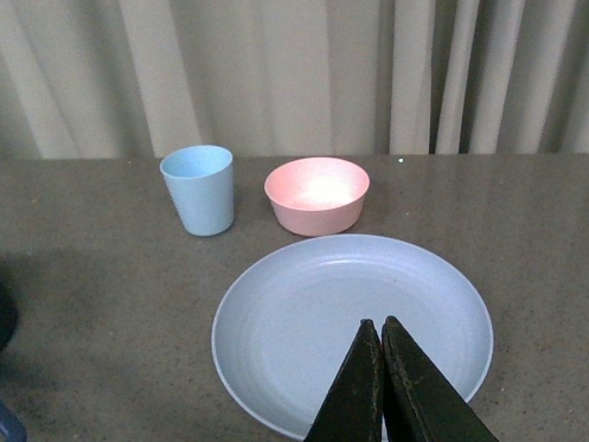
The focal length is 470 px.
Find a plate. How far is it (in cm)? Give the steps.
Location: (288, 316)
Edge pixels: (213, 360), (480, 298)
Size in pixels = sqrt((480 - 213)^2 + (360 - 298)^2) = 274 px
Real size ≈ 22.0 cm
Distance = focal length * real size / size in pixels = 470 * 22.0 / 274 = 37.7 cm
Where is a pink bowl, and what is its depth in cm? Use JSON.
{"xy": [314, 194], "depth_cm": 58.1}
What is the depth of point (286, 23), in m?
0.583
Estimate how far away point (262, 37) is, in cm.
60.9
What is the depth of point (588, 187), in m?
0.613
